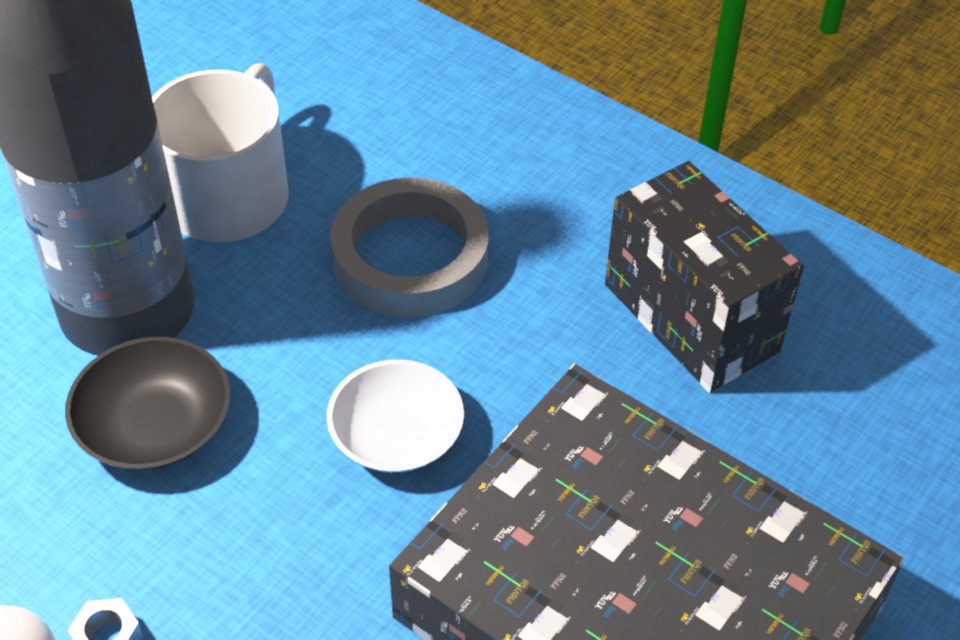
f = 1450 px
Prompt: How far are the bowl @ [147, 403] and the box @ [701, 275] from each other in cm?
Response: 34.4 centimeters.

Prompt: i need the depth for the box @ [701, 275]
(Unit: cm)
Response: 85.3 centimeters.

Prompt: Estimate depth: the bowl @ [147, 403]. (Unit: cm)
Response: 88.8 centimeters.

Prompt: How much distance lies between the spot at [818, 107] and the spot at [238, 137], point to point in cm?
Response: 120.0 centimeters.

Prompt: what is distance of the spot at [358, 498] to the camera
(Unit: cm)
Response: 85.1 centimeters.

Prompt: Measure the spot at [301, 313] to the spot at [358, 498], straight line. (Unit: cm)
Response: 14.8 centimeters.

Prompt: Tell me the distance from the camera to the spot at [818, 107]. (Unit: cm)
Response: 202.0 centimeters.

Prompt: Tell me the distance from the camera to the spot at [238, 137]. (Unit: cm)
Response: 101.9 centimeters.

